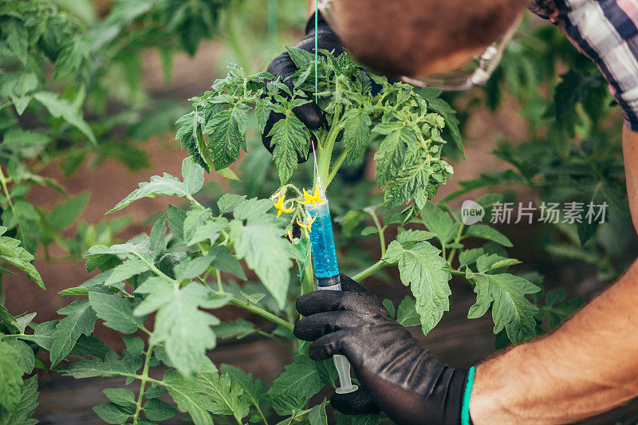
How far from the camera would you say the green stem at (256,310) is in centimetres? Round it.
66

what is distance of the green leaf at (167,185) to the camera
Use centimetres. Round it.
61

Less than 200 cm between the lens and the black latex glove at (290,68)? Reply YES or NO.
YES.

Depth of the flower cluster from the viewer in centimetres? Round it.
61

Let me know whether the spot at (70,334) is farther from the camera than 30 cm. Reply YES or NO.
YES.

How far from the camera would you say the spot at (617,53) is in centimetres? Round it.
58

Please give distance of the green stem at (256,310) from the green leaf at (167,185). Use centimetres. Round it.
15

